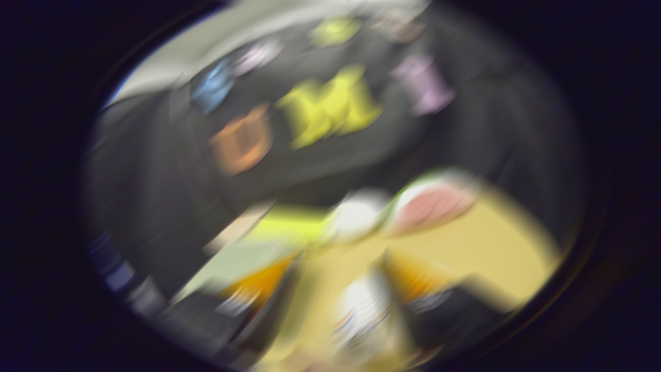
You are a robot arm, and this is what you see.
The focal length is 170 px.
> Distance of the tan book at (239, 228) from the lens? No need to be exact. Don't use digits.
Twenty inches.
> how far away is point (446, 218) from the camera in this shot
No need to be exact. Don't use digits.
Seventeen inches.
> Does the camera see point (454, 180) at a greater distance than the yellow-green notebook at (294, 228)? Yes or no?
No.
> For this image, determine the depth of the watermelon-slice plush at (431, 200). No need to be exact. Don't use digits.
Sixteen inches.
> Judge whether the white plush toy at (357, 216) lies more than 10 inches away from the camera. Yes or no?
Yes.
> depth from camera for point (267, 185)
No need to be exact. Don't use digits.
Thirty-one inches.
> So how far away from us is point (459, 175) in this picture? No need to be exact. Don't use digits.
Twenty-six inches.
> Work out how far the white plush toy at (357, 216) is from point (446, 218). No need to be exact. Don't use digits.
Eleven inches.
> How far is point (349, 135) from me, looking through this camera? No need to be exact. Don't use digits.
Twenty-six inches.
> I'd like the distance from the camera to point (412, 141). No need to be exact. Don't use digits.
Twenty-five inches.
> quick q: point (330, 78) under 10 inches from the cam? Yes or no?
No.
